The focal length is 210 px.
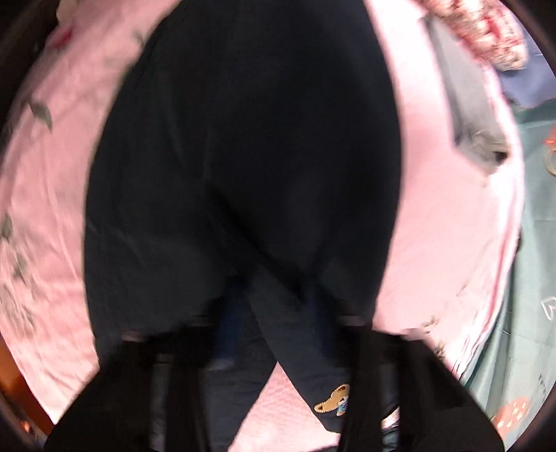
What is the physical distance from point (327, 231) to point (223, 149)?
0.084 metres

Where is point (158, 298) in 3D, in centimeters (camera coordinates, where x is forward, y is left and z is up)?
(11.6, 7.4, -4.5)

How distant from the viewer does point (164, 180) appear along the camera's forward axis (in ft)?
0.380

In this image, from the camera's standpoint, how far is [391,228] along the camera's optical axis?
0.154 meters

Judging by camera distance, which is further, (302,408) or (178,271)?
(302,408)

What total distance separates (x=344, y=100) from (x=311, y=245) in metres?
0.110

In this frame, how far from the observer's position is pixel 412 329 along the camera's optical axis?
0.189 m

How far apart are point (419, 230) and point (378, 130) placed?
0.105 m

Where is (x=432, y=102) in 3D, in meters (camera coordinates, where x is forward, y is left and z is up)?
(0.168, -0.186, 0.147)

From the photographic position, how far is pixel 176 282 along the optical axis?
0.387 feet

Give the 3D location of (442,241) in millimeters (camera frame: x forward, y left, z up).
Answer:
(184, -187, -16)

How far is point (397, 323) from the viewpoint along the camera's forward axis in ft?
0.593

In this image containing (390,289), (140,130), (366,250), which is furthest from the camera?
(390,289)

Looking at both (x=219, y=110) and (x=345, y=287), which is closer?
(x=219, y=110)

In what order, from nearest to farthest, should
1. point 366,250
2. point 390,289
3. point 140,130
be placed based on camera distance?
point 140,130
point 366,250
point 390,289

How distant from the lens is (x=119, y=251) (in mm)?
116

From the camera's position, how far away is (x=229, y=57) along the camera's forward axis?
110mm

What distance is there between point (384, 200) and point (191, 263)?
0.143 m

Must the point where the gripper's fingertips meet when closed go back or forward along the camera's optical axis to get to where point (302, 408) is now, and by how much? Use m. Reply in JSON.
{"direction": "forward", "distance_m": 0.031}

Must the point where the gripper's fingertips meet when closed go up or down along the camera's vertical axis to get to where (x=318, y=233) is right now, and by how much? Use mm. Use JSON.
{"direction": "up", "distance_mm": 32}

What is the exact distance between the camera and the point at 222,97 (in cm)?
11.4

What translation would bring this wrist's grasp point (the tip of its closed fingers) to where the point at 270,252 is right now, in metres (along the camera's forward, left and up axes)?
(0.003, 0.004, 0.020)

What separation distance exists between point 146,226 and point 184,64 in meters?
0.112

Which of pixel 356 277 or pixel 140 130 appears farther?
pixel 356 277

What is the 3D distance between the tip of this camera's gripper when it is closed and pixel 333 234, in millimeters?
51

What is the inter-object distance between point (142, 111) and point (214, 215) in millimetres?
87

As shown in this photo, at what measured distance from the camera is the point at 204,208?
0.121 metres
